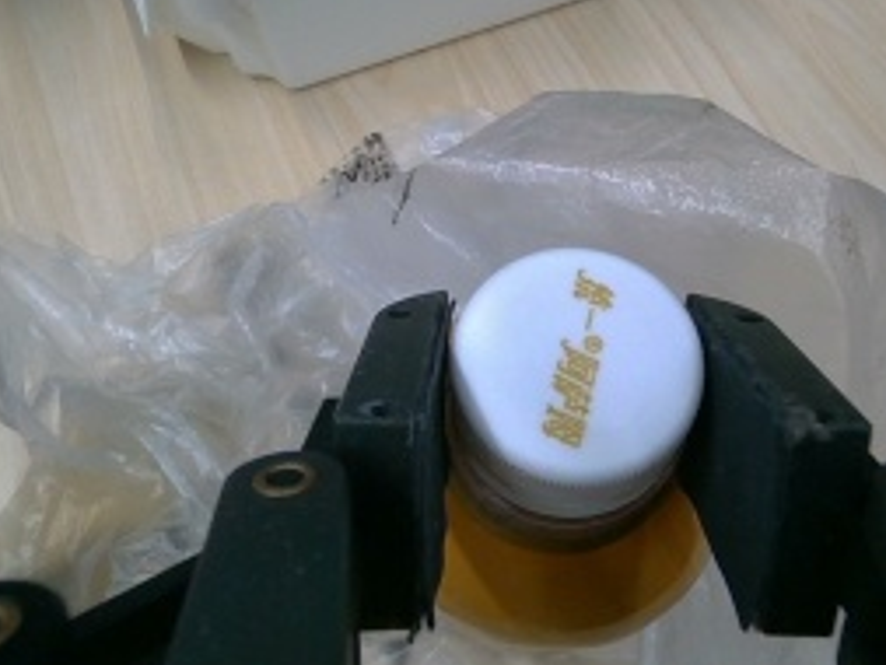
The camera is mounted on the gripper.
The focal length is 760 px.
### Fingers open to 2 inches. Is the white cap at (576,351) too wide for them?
no

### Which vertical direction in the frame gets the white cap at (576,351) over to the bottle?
down

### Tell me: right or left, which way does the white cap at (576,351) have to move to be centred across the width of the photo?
left

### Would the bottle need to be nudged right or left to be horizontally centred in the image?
left

